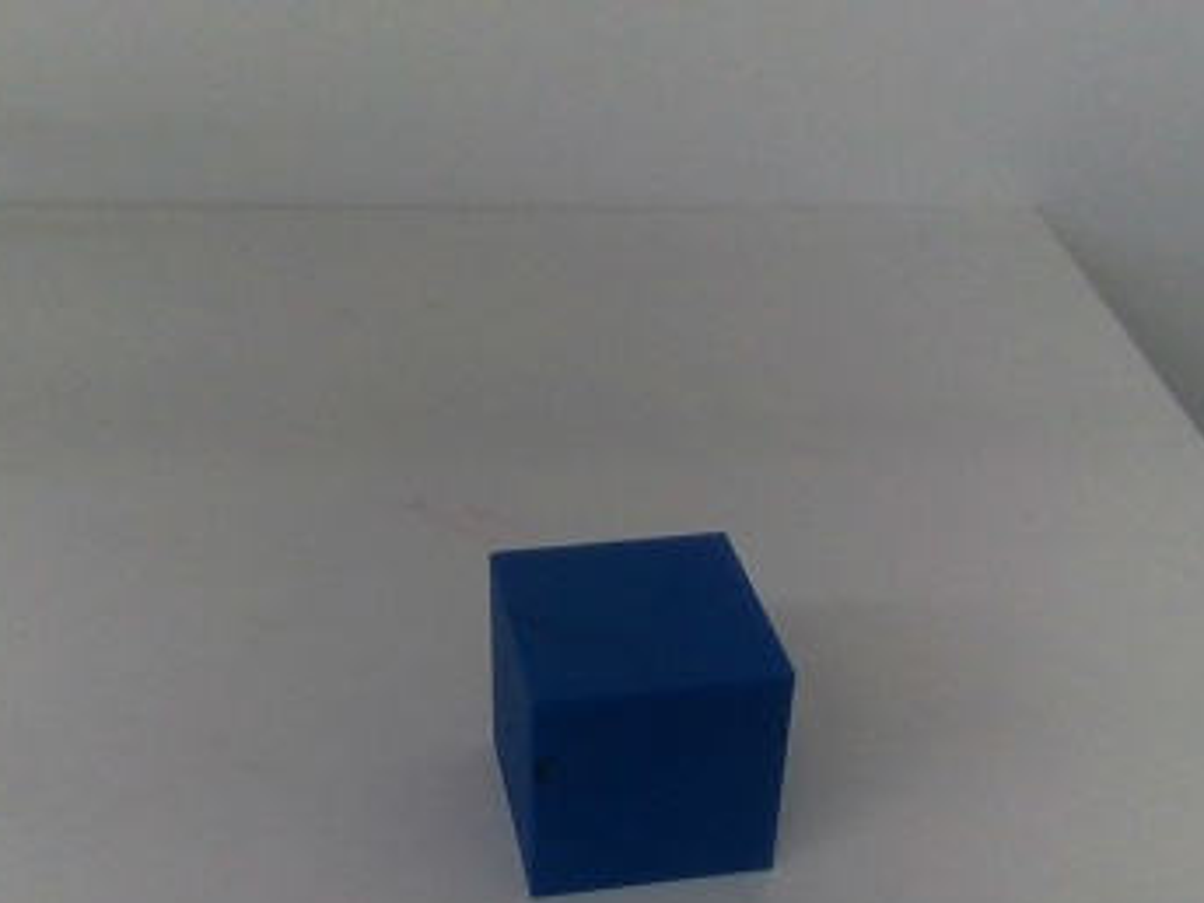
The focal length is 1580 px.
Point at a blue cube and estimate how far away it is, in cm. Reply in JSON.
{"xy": [645, 677], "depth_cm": 28.8}
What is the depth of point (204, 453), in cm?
46.4
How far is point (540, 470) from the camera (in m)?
0.46
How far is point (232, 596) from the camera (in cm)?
40.1
